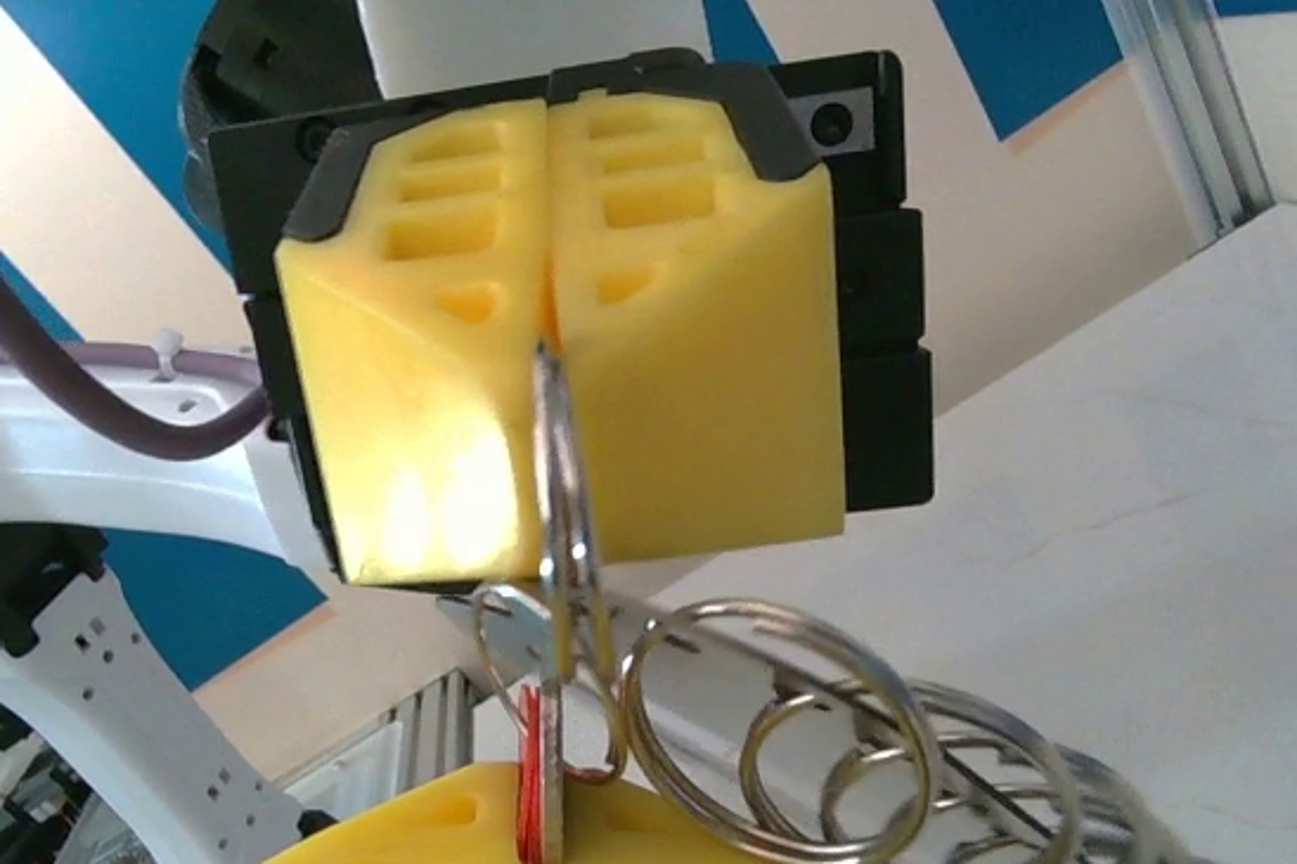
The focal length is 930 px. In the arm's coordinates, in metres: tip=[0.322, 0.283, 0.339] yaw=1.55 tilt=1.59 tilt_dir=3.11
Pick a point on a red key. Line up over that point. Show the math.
Red key: at (536, 791)
Spot straight below the gripper: (548, 815)
Error right in the picture ≈ 0.007 m
Error up in the picture ≈ -0.012 m, after correcting for the viewing angle (in raw pixels, the point is above the landing spot)
Picture right, in the arm's axes = (cos(yaw), sin(yaw)) = (cos(1.55), sin(1.55)) = (0.021, 1.000)
Picture up, in the arm's axes = (-sin(yaw), cos(yaw)) = (-1.000, 0.021)
Move = error right × picture right + error up × picture up = 0.007 × (0.021, 1.000) + (-0.012) × (-1.000, 0.021) = (0.012, 0.007) m
Target = tip + move = (0.322, 0.283) + (0.012, 0.007) = (0.334, 0.290) m
Distance to move = √(0.012² + 0.007²) = 0.014 m
Lined up already (within 0.02 m)? 0.014 < 0.02, so yes
